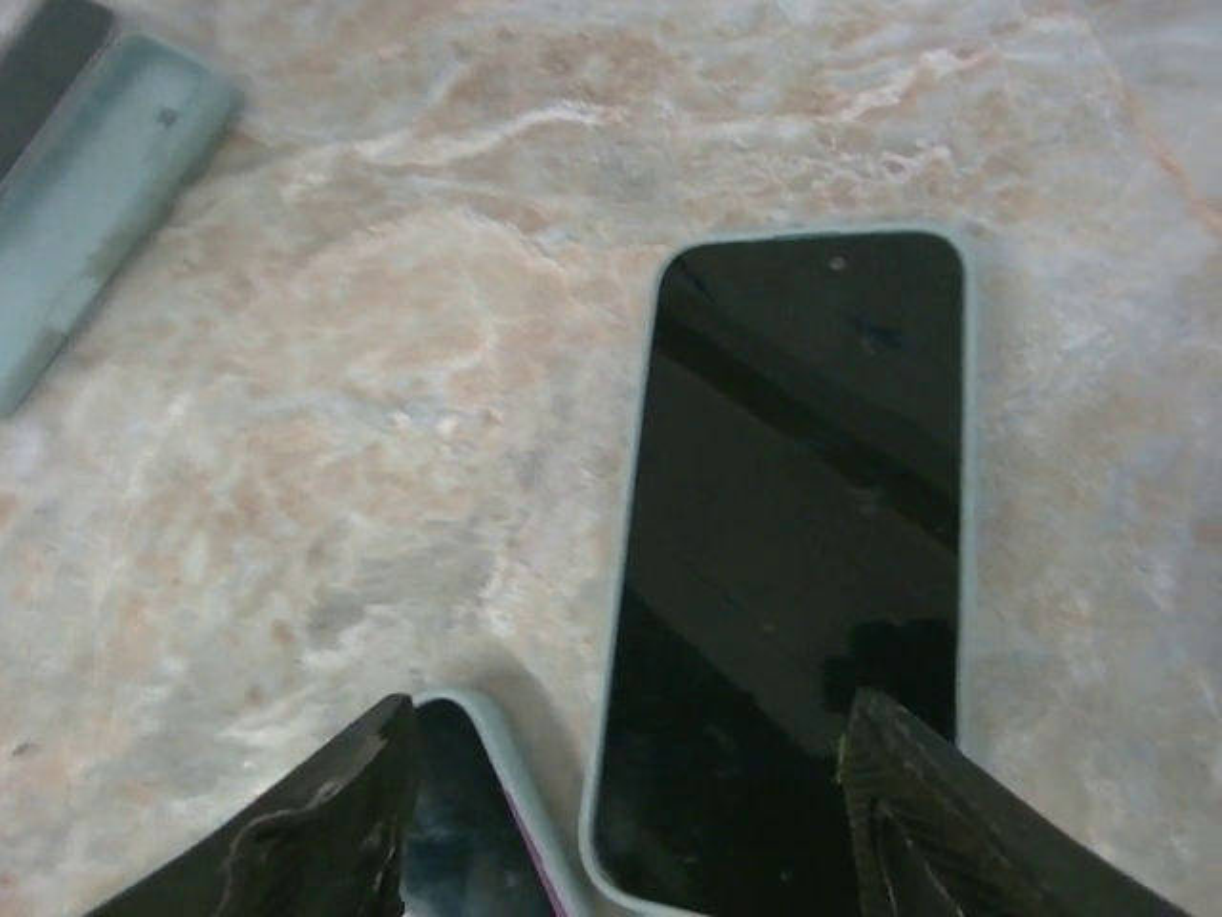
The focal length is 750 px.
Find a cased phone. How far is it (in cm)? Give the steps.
Location: (795, 554)
Edge pixels: (623, 548), (964, 596)
Apparent size = sqrt((964 - 623)^2 + (596 - 548)^2) = 344 px
Physical size: about 7.0 cm
Distance from the camera = focal length * physical size / apparent size = 750 * 7.0 / 344 = 15.3 cm
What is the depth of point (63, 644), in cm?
22.6
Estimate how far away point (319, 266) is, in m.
0.237
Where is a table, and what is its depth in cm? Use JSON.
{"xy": [382, 440], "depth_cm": 21.0}
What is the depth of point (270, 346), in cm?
23.3
